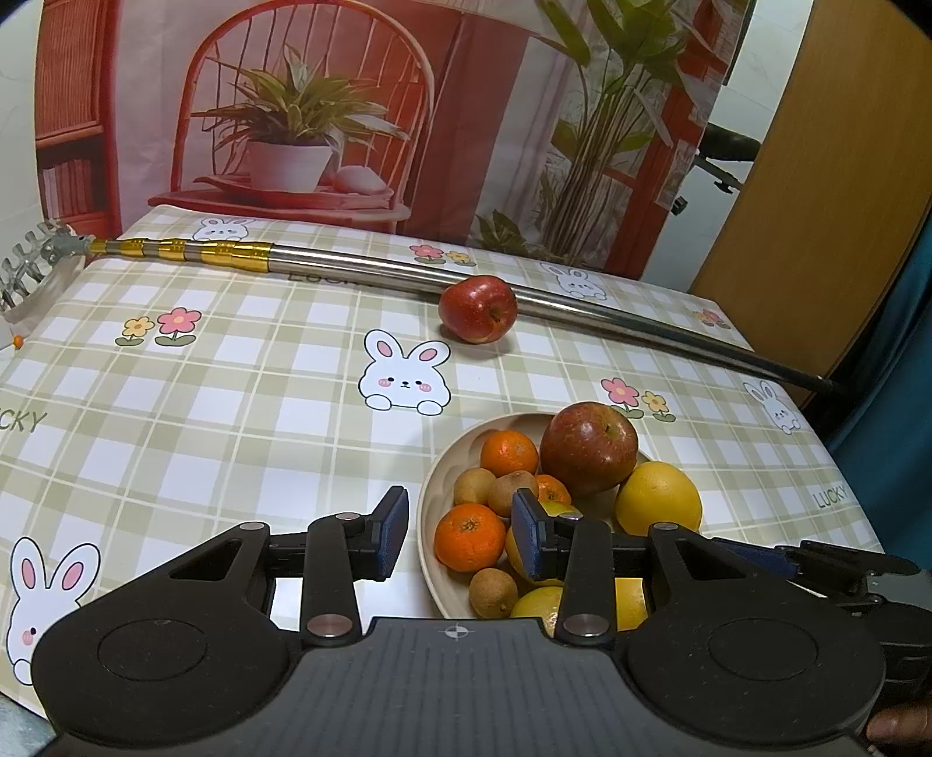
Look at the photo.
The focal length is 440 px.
If you use the red apple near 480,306 as a reference, is the large yellow fruit near 655,492 on the left or the right in the photo?

right

At a 4 inches opening, is the red apple too wide for the gripper fingers?

No

hey, in this photo is the small tan fruit near 493,590 on the left or right side of the large yellow fruit near 655,492?

left

Where is the small tan fruit near 493,590 vertically in the frame compared to the red apple, up or down?

down

To reach where the red apple sits, must the small tan fruit near 493,590 move closer to the camera or farther from the camera?

farther

Depth from the camera, the large yellow fruit near 655,492 as reference: is the red apple farther or closer?

farther

Relative to the photo, should the large yellow fruit near 655,492 be pushed down or up so it arrives at the red apple?

up

